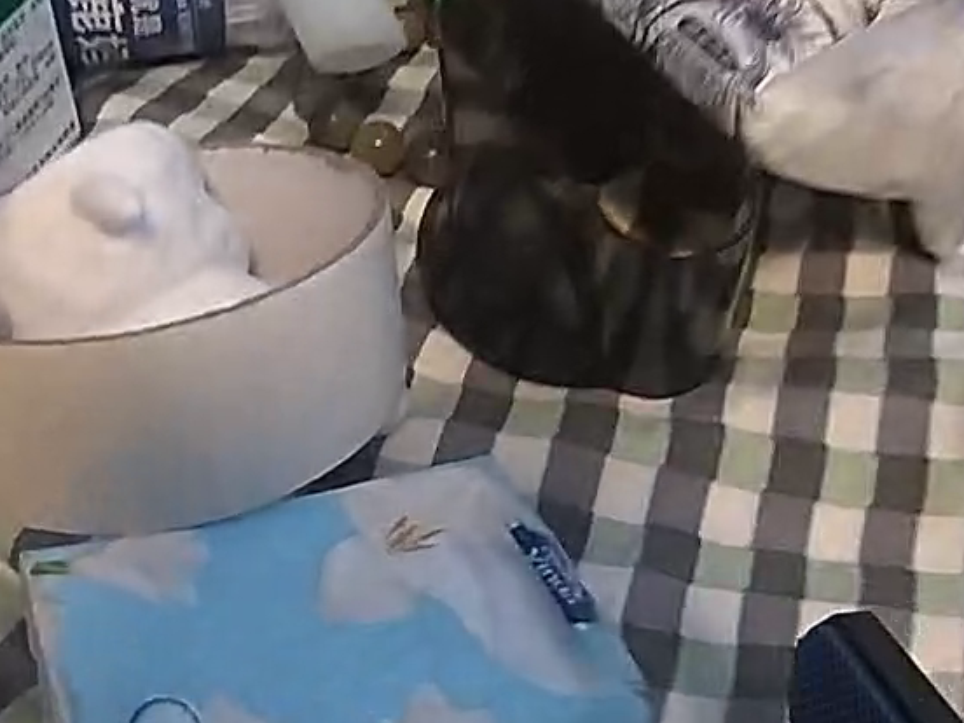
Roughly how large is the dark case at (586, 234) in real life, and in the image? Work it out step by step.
True size ≈ 6.6 cm
Opposite edges: (573, 389), (606, 13)
Size in the image = √((606 − 573)² + (389 − 13)²) = 377 px
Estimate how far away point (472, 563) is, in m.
0.143
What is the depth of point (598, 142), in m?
0.170
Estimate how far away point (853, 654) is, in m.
0.092
